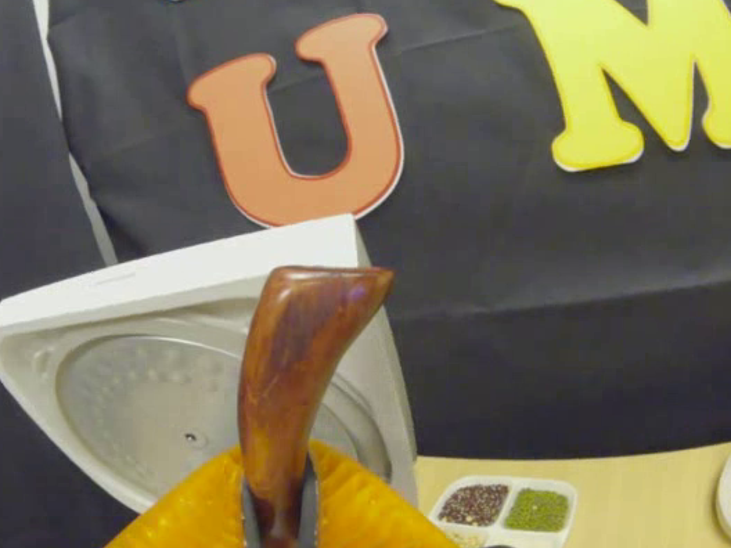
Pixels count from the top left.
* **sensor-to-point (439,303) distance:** 0.57 metres.
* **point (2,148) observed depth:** 0.53 metres.
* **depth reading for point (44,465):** 0.55 metres.
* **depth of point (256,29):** 0.52 metres.
